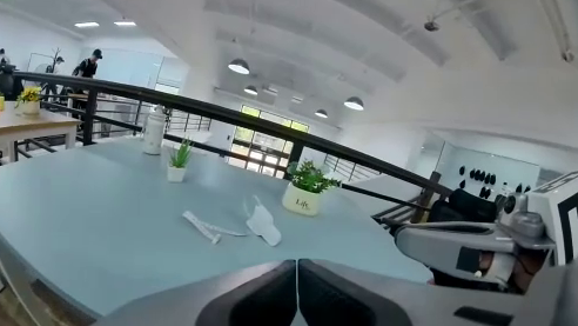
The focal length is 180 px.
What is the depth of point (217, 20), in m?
3.366
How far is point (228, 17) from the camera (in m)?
3.240
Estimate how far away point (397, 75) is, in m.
3.948
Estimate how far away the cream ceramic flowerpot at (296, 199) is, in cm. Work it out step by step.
True size ≈ 11.7 cm
Endpoints: (284, 195), (319, 207)
Apparent size = sqrt((319 - 284)^2 + (207 - 195)^2) = 37 px
Depth = focal length * true size / apparent size = 180 * 11.7 / 37 = 56.9 cm
